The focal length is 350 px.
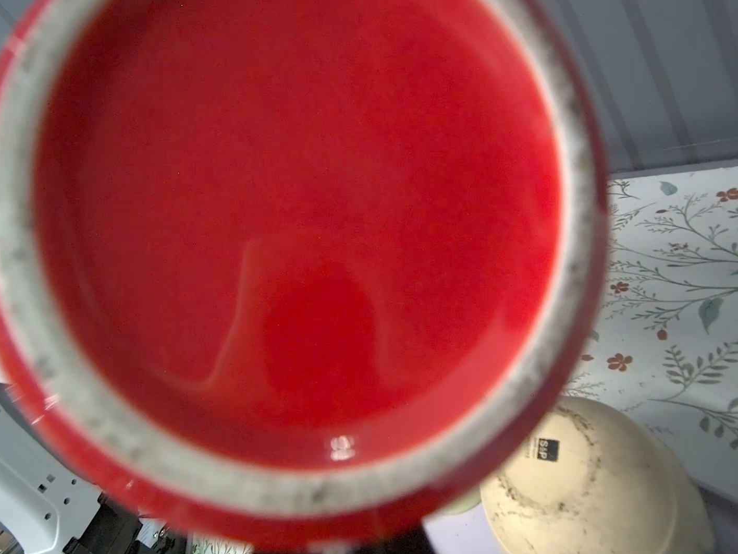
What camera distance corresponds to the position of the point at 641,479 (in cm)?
17.0

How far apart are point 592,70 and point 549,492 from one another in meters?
0.456

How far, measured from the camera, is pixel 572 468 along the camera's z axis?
180mm

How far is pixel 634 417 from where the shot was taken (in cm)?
26.9

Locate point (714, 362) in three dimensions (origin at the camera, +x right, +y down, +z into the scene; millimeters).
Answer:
(236, 54, 262)

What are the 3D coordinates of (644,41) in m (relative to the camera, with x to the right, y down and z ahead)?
(0.287, -0.232, 0.375)

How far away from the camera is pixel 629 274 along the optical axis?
0.354 metres

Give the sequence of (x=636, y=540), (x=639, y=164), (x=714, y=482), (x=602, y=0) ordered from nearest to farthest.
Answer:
(x=636, y=540), (x=714, y=482), (x=602, y=0), (x=639, y=164)

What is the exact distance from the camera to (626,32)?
380mm

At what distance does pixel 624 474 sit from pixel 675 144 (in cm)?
42.6

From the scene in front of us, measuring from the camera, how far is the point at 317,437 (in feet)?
0.189

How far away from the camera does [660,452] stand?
183 millimetres

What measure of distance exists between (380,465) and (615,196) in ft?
1.636

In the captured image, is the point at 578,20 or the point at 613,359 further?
the point at 578,20

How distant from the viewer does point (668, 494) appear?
16.9 centimetres

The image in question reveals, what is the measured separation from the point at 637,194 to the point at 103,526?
70.6 centimetres

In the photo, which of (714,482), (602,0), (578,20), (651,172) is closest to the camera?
(714,482)

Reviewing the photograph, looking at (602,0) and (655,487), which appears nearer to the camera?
(655,487)

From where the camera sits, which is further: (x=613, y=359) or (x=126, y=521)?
(x=126, y=521)

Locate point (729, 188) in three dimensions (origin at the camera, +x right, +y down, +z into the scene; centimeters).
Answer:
(33.8, -8.0, 35.1)

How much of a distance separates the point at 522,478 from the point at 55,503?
0.454 metres

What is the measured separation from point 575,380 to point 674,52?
1.077 ft

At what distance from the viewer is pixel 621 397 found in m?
0.283
